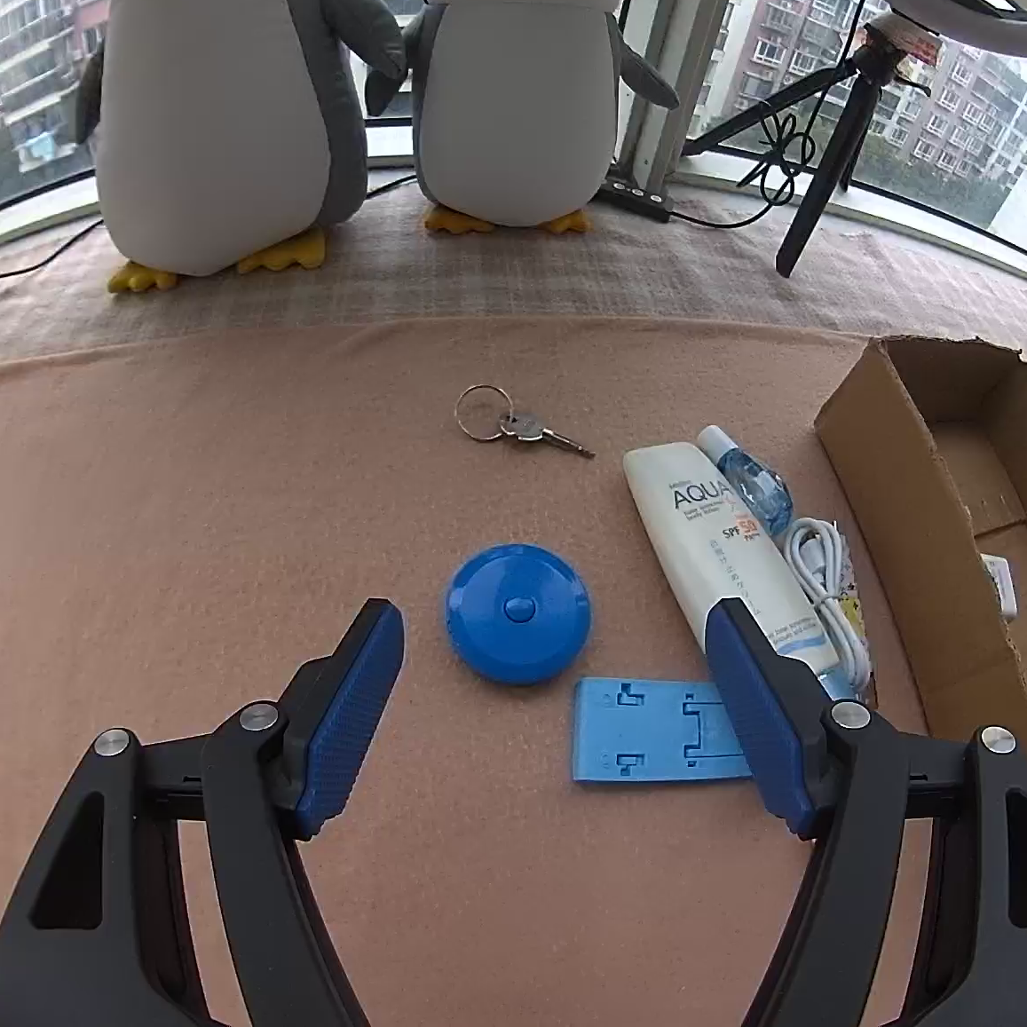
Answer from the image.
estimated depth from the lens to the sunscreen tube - 18 centimeters.
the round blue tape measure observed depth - 18 centimeters.
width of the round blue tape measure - 5 centimeters.
